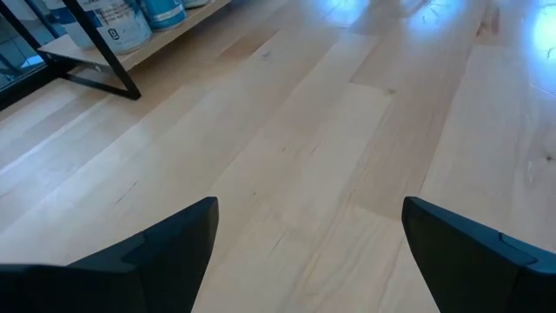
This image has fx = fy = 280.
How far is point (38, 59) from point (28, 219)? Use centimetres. 30.2cm
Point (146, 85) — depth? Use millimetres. 352mm
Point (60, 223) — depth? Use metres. 0.225m
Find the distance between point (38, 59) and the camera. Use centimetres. 41.0cm
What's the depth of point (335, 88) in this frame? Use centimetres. 27.6cm
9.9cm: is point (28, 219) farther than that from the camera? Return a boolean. true
